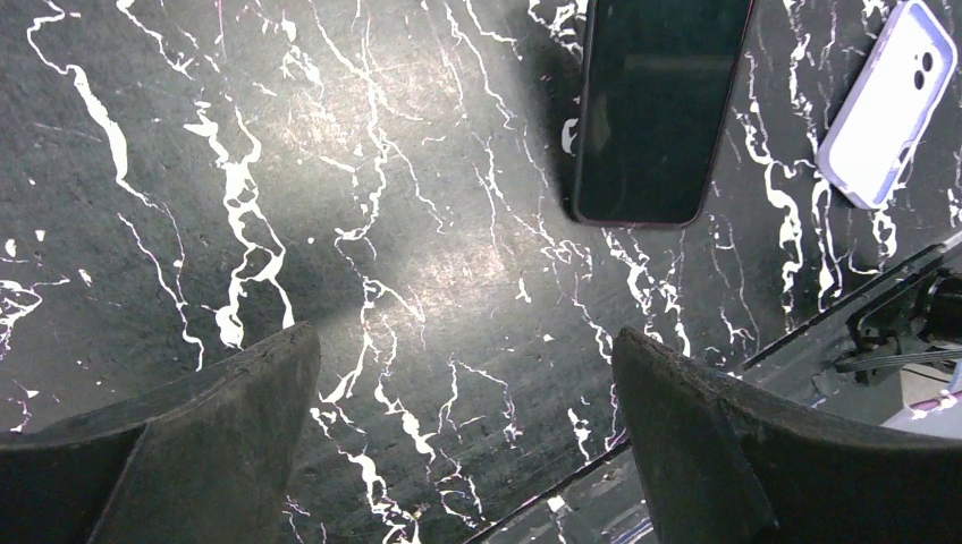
1. Which way should I slide the crop box to centre the phone case near column 867, row 150, right or left?
Right
2. Which half, top or bottom, does the black phone occupy after the frame is given a three-quarter turn clockwise?
Top
3. Which side of the gripper, left or right, faces toward the black phone in the camera image?
Right
